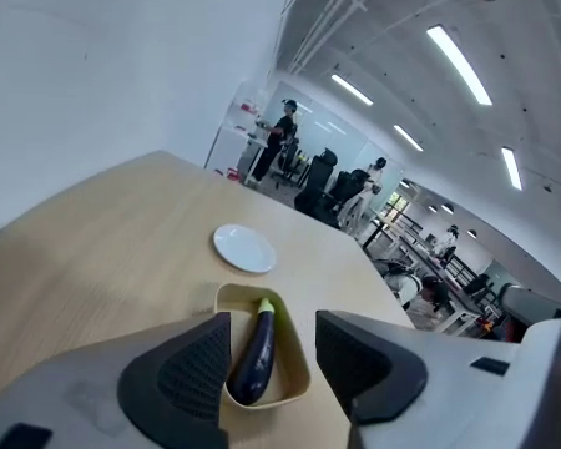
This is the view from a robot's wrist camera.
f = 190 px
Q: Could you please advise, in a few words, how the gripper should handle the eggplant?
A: Grip it gently to avoid bruising
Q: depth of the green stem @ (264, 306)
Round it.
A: 0.3 m
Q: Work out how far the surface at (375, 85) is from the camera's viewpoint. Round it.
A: 3.9 m
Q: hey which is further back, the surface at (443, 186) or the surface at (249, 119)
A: The surface at (443, 186)
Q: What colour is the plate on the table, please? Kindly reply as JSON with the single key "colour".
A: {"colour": "white"}
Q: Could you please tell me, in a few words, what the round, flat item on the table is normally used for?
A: Serving or holding food
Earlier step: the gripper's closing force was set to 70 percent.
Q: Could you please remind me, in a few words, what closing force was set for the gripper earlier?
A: 70 percent
